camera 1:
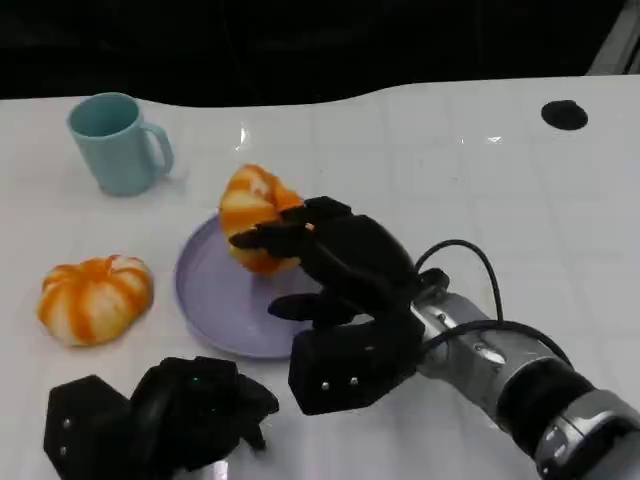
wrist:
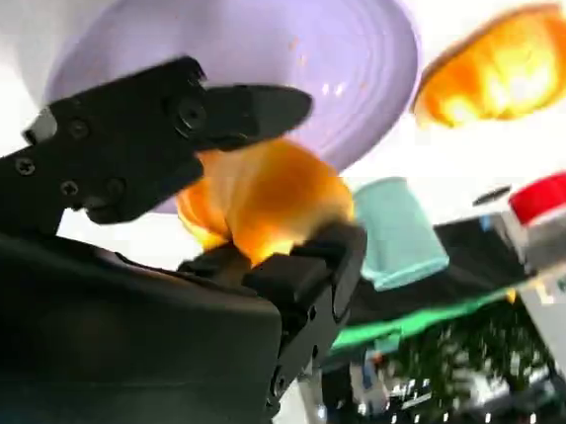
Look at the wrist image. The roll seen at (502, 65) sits 0.22 meters from the camera.
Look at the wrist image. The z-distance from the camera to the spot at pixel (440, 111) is 0.25 meters.
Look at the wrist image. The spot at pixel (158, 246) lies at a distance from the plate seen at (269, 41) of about 0.26 meters.
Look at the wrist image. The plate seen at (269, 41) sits 0.19 meters from the camera.
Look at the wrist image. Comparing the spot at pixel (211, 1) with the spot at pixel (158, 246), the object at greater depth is the spot at pixel (158, 246).
